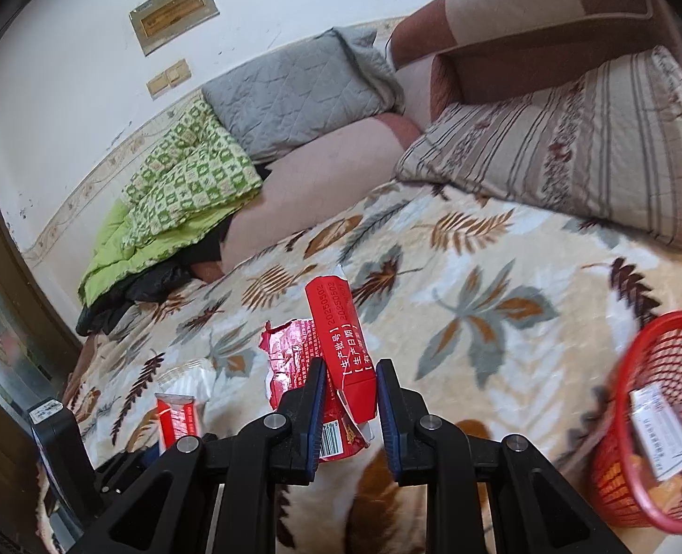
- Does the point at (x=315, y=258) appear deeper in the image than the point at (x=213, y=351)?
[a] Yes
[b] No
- a
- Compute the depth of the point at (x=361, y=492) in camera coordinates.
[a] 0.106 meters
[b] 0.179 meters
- b
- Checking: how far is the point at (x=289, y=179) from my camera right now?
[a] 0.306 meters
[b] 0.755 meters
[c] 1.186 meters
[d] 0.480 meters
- b
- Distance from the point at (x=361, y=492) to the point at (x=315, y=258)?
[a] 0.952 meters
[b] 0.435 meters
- b
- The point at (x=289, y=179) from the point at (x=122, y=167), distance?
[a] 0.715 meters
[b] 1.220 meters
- a
